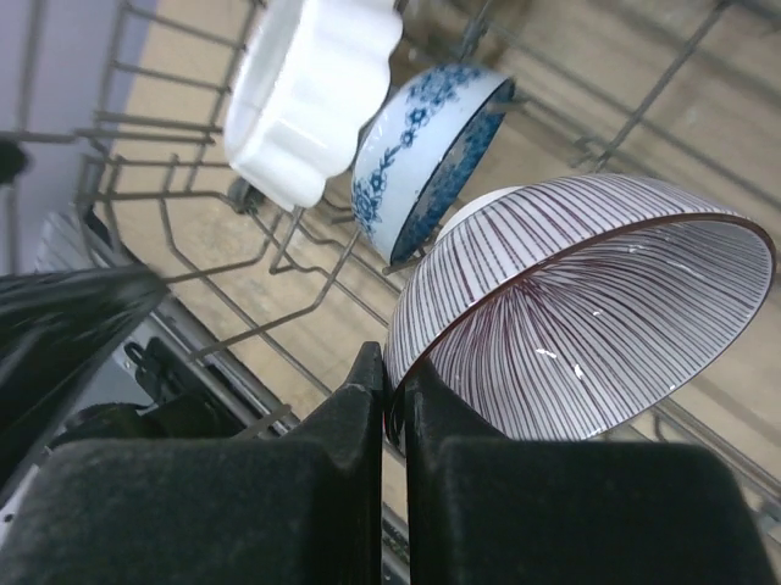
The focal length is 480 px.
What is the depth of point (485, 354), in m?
0.17
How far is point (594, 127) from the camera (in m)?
0.30
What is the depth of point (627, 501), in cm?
3.2
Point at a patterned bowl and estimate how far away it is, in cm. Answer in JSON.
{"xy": [427, 140], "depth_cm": 20.8}
